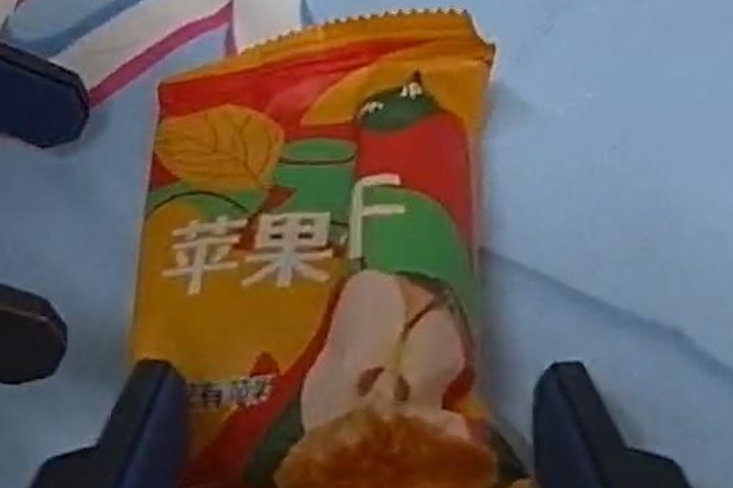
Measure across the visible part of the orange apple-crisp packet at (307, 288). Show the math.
Real span: about 5.7 cm
Edge pixels: (133, 303), (481, 275)
Span in pixels = sqrt((481 - 133)^2 + (303 - 275)^2) = 349 px
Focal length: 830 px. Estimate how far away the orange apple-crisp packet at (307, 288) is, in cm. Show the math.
Depth = focal length * real span / span in pixels = 830 * 5.7 / 349 = 13.6 cm
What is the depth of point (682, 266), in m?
0.134
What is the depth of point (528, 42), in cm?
16.2
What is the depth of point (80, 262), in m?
0.162
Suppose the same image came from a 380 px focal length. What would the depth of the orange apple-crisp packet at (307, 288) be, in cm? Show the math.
Depth = focal length * real span / span in pixels = 380 * 5.7 / 349 = 6.2 cm
